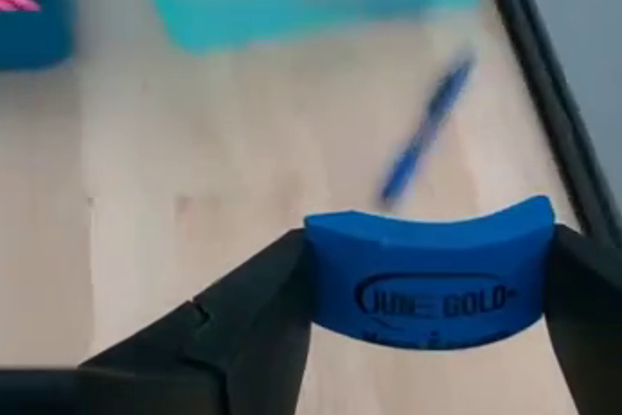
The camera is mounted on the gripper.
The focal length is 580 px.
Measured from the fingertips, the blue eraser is 16 millimetres away.
